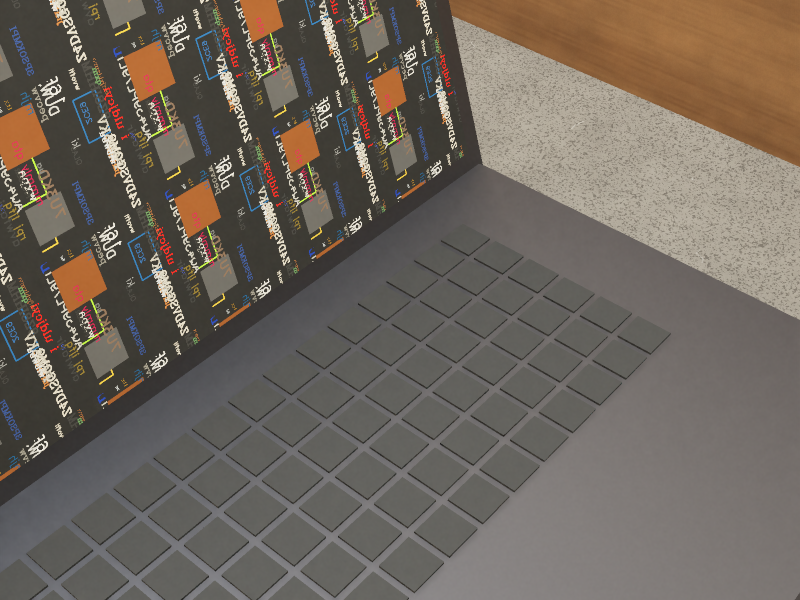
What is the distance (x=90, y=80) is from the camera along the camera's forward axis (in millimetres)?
410

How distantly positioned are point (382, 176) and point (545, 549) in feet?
0.65

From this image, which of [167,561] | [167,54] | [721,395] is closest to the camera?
[167,561]

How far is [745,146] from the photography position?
0.61 meters

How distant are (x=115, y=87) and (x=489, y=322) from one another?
0.18m

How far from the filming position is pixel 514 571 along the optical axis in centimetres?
40.0

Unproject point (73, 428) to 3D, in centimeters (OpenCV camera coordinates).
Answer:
(-12.1, 4.8, 43.3)

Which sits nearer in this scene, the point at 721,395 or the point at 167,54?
the point at 167,54

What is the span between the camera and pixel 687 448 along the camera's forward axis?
44.3 centimetres

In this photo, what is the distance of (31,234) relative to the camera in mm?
405

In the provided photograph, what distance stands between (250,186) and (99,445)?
0.390 ft

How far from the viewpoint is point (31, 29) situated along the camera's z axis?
390mm

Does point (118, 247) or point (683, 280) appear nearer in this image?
point (118, 247)

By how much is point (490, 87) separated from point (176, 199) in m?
0.26

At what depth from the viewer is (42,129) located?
1.313ft

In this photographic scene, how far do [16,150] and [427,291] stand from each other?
0.19 meters

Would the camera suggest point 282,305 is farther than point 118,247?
Yes

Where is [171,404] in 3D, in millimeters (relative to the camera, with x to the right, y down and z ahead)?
(-89, 41, 455)

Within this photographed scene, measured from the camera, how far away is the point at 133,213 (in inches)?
17.08

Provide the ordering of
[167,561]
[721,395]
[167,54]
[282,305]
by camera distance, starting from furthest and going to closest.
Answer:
[282,305] → [721,395] → [167,54] → [167,561]

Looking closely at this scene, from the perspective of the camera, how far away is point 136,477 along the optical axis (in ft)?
1.40

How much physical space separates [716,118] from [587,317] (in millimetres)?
334

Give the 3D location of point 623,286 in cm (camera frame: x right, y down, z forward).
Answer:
(9.8, -0.6, 51.1)
